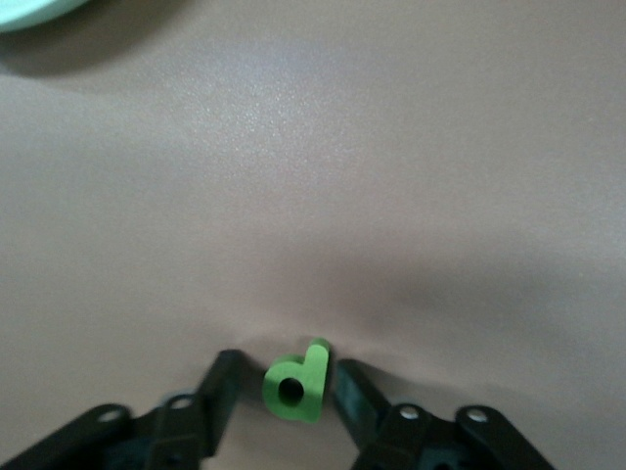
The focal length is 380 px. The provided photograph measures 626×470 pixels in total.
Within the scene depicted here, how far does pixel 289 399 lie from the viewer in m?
0.147

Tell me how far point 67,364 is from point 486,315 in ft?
0.576

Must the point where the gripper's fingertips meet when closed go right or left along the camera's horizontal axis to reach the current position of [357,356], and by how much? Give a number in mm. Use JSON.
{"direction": "right", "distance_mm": 27}

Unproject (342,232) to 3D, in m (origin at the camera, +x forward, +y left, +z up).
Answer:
(0.143, -0.010, 0.001)

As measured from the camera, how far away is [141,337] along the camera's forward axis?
158 millimetres

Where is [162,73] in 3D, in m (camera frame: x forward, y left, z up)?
(0.146, 0.059, 0.063)

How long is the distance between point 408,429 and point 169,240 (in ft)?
0.362

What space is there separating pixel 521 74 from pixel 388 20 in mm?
50

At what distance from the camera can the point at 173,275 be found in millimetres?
154

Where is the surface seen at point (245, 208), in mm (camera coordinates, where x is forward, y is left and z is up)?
(147, 27, 11)

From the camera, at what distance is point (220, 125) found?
145 millimetres

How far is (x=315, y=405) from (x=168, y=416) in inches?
2.18

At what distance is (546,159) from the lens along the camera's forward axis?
0.131 m

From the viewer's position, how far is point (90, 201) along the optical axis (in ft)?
0.509

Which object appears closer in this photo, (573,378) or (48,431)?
(573,378)

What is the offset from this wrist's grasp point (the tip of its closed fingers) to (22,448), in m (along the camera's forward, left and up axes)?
(0.008, 0.123, -0.037)

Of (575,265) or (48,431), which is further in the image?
(48,431)

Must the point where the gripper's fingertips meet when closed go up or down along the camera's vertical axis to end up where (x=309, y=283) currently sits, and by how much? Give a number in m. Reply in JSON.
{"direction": "up", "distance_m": 0.042}

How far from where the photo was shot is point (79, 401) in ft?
0.542

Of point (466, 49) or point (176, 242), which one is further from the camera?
point (176, 242)

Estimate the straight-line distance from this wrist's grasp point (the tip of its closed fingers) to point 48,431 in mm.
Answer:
113

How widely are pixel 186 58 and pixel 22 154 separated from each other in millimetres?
82

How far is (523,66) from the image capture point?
0.424 feet

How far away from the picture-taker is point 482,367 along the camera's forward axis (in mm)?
141

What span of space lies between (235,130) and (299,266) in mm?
58
